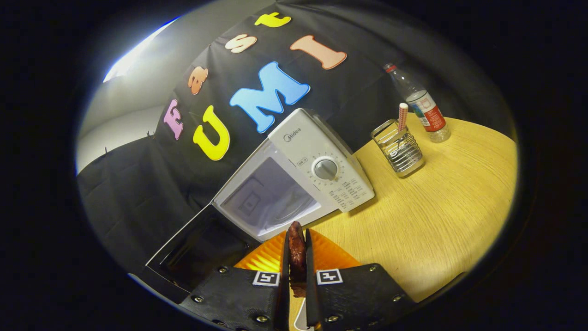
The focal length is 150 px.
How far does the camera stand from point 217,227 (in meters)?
0.34

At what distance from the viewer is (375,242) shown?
173 millimetres

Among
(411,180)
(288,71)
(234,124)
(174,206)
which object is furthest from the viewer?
(174,206)

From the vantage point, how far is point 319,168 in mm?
248

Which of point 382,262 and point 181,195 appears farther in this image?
point 181,195

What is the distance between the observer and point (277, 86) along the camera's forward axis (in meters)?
0.62

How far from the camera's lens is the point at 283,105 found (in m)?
0.64

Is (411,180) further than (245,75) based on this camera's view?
No

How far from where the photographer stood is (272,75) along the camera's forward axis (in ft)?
1.98

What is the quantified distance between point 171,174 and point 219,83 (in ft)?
2.99

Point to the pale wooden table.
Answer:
(436, 217)

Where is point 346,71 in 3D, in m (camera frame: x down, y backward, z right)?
(-0.476, -0.511, 0.223)

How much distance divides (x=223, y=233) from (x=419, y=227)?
0.43 metres

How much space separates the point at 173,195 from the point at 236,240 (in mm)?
961

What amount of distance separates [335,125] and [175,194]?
4.083 ft

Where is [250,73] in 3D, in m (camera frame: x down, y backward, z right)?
(-0.549, -0.622, -0.229)

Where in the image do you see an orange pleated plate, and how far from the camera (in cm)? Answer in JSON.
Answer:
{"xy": [268, 258], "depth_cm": 8.5}

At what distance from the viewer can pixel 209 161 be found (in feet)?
2.80

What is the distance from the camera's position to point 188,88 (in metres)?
0.74
